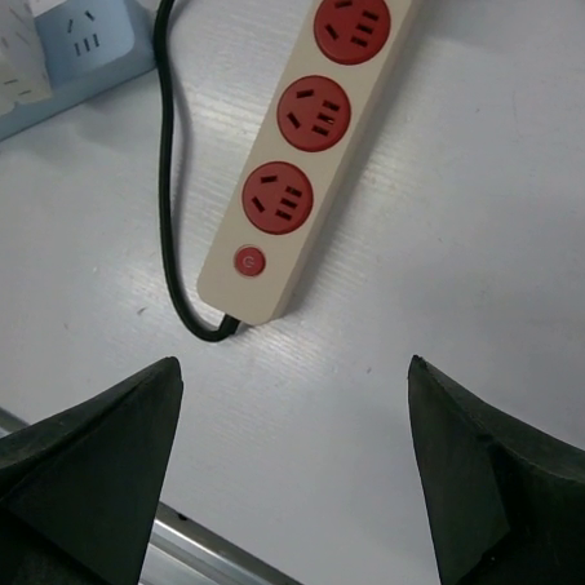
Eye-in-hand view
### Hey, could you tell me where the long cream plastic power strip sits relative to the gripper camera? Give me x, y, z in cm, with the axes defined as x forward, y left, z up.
(26.2, 2.7, 2.7)

